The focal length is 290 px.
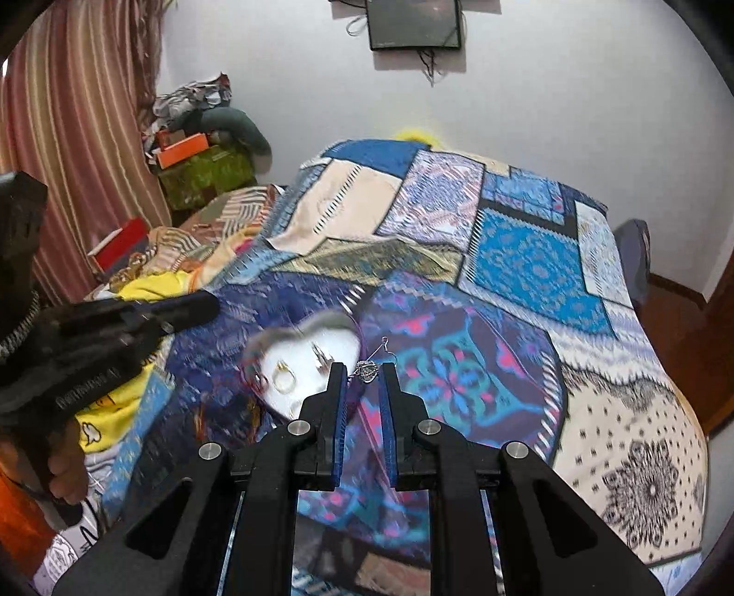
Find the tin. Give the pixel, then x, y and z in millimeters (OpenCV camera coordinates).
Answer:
[320,361], at (-36, 50, 219)

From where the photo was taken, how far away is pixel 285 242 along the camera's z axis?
1.517 ft

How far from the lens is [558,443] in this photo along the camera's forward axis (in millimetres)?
167

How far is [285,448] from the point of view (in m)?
0.07

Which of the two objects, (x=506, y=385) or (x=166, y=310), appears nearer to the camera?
(x=166, y=310)

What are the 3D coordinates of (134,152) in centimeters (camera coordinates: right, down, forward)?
(-138.5, -89.1, 111.8)

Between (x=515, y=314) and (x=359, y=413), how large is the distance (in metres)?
0.22

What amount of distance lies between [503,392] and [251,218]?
94.2 centimetres

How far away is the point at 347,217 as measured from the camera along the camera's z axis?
0.53 metres

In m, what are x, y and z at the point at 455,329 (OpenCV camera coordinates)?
(0.079, 0.028, 0.246)

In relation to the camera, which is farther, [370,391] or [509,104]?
[509,104]

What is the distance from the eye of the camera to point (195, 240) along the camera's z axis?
81.4 cm

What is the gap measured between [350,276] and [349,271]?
0.042 ft

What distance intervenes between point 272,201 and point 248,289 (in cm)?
74.4

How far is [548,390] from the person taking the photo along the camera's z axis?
7.70 inches

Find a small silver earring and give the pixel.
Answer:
(368, 370)

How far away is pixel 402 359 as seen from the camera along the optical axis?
8.92 inches

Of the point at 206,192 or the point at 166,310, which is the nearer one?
the point at 166,310

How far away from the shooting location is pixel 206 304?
5.85 inches
